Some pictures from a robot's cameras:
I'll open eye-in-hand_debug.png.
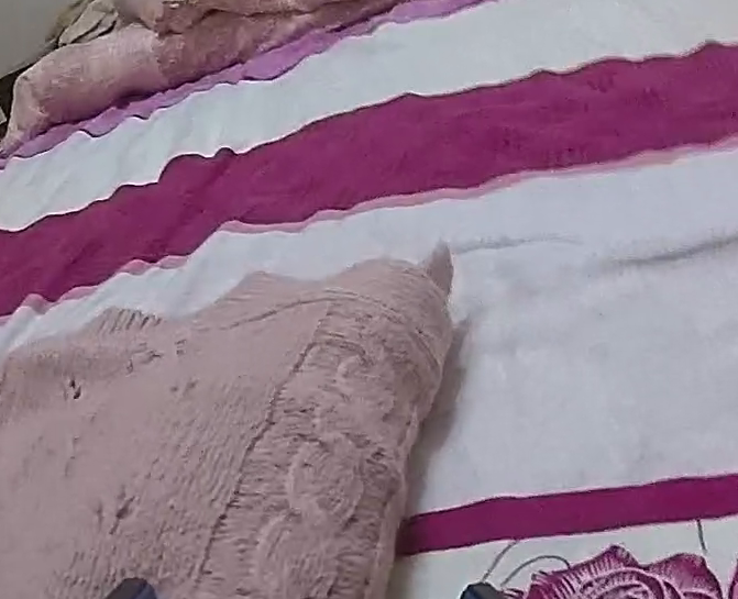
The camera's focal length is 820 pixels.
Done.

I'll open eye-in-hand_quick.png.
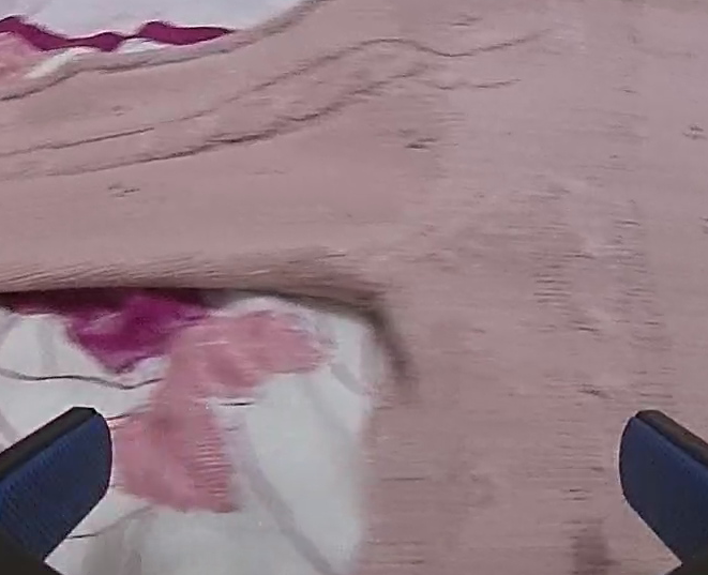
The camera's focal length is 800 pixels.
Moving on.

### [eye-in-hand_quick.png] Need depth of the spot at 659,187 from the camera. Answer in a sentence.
The depth is 24.7 centimetres.

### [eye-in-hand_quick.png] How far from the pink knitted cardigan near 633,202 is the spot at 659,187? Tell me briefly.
~1.2 centimetres

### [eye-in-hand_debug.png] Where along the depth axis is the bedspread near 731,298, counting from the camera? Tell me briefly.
24.6 centimetres from the camera.

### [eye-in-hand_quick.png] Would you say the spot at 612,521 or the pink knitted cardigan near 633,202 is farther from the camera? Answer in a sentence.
The pink knitted cardigan near 633,202 is more distant.

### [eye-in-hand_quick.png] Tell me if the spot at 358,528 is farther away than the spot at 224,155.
No

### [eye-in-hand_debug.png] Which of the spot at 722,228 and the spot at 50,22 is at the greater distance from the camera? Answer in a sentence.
I'd go with the spot at 50,22.

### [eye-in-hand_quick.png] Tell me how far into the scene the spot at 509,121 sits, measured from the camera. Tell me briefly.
27.0 centimetres.

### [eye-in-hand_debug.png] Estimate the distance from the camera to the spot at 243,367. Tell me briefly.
Estimated at 19.0 centimetres.

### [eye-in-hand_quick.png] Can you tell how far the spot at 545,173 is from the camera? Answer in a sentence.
That's 25.3 centimetres.

